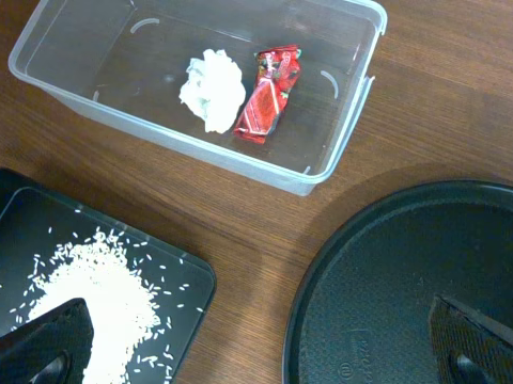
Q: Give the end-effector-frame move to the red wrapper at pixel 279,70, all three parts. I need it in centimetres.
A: Right by 1.9 centimeters, up by 2.5 centimeters and forward by 33.0 centimeters.
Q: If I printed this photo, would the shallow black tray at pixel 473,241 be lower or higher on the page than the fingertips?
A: Higher.
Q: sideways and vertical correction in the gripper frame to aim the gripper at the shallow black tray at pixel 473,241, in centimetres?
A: Right by 21.7 centimeters and down by 12.8 centimeters.
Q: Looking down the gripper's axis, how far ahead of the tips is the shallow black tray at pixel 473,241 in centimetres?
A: ~22.4 centimeters.
